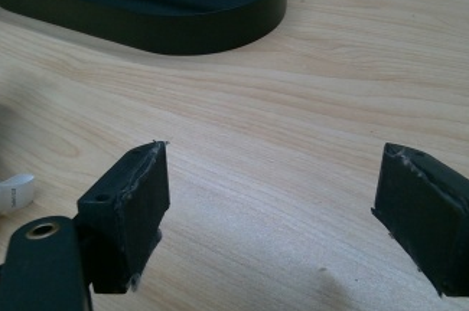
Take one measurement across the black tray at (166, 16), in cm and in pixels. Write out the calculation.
Actual span ≈ 21.0 cm
Edges: (29, 16), (282, 16)
Apparent span = 282 − 29 = 253 px
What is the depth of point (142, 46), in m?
0.224
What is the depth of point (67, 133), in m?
0.176
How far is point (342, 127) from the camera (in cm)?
17.4
